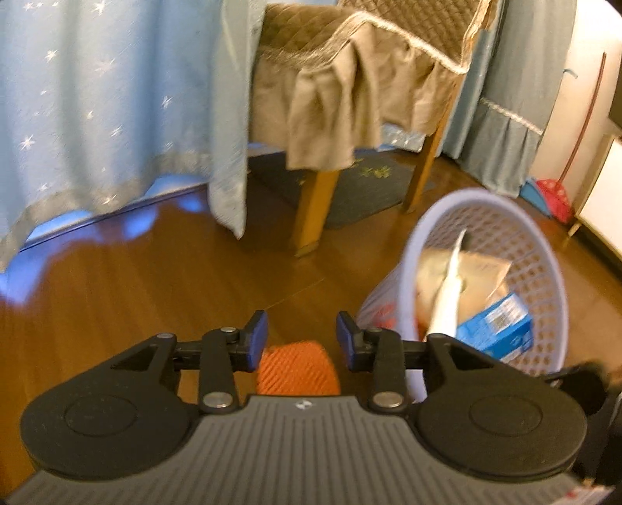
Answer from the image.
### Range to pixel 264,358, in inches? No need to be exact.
14 inches

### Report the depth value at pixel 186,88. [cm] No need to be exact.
50 centimetres

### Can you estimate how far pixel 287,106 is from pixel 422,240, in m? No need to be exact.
0.30 metres

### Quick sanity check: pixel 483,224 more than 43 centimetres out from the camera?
no

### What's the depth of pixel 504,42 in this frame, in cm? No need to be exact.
81 centimetres

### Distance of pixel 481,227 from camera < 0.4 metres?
yes

